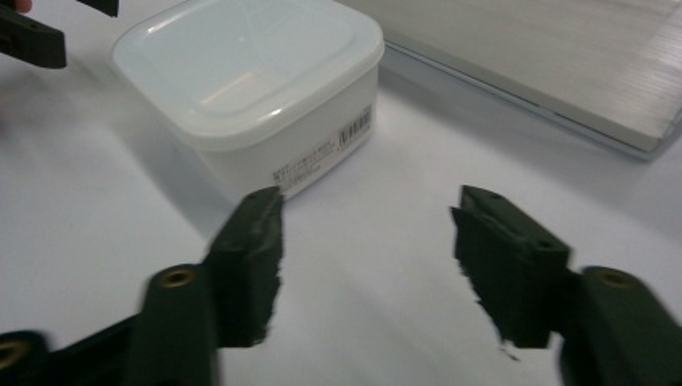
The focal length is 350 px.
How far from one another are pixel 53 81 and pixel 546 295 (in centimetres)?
36.5

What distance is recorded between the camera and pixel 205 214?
0.642 ft

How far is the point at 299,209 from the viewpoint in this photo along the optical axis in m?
0.193

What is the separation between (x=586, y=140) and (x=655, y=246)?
0.226 ft

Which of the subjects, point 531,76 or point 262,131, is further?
point 531,76

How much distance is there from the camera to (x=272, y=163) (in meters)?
0.165

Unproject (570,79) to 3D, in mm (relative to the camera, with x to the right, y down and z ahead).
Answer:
(141, -69, 212)

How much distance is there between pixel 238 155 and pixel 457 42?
0.181m

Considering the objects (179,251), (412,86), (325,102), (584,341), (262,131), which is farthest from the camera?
(412,86)

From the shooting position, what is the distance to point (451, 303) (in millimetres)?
157

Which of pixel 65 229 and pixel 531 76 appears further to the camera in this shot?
pixel 531 76

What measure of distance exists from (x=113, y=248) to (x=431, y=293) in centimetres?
16.7

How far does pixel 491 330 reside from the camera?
14.9cm

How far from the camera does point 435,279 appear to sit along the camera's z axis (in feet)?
0.540

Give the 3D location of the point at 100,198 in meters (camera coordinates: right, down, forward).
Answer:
(-0.144, 0.004, 0.208)

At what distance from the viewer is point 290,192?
190mm

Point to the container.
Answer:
(250, 73)

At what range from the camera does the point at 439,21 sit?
26.0 centimetres
